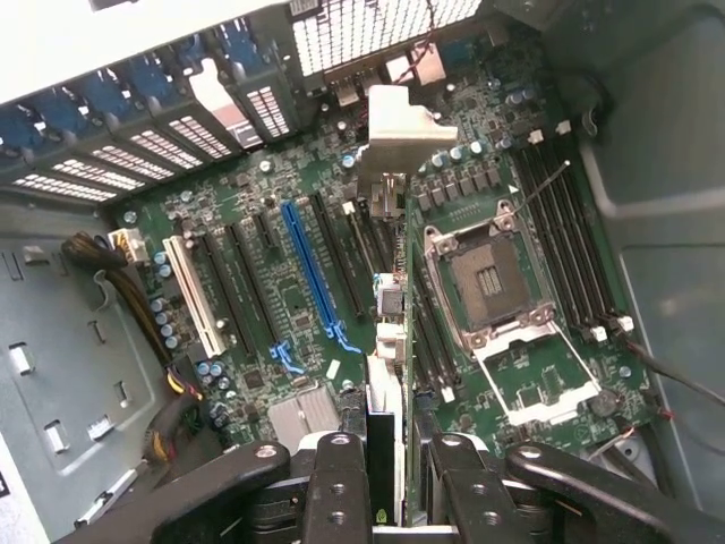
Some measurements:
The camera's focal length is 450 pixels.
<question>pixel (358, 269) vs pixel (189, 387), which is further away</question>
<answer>Pixel (358, 269).</answer>
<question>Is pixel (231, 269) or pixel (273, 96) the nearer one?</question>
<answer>Pixel (273, 96).</answer>
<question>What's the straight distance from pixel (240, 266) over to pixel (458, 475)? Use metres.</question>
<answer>0.244 m.</answer>
